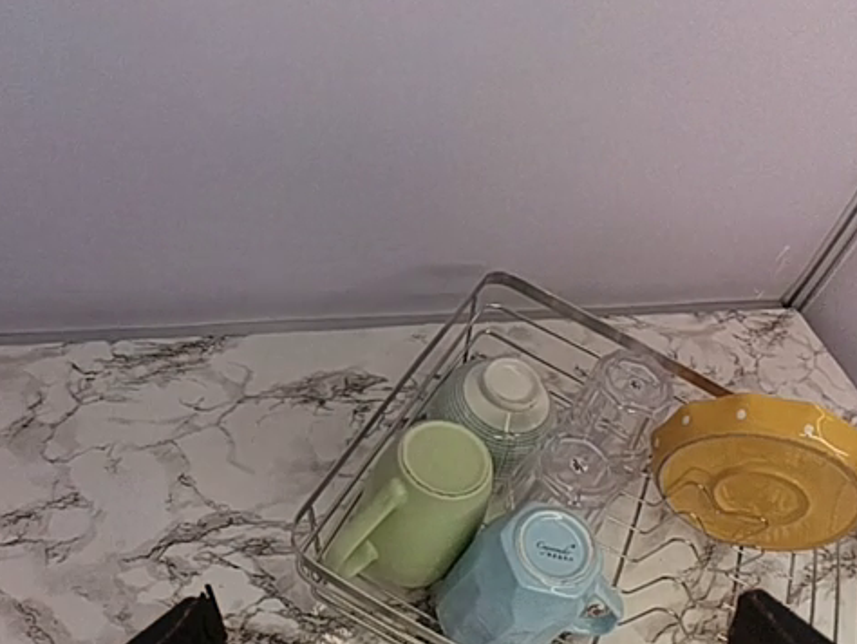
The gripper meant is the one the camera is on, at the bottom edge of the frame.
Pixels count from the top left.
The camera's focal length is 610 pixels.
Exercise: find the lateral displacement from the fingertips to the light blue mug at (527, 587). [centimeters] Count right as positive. 2.9
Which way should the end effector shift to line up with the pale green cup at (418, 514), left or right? left
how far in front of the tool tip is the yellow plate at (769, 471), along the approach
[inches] 9.8
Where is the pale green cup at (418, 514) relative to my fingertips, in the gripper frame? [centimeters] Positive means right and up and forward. [-3.1, -15.8, 20.1]
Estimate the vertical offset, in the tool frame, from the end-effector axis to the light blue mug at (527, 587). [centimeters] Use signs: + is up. -16.6
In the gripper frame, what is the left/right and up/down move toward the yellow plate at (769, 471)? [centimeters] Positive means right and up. [21.3, -17.4]
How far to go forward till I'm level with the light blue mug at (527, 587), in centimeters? 15.2
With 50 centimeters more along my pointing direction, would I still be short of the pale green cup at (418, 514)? no
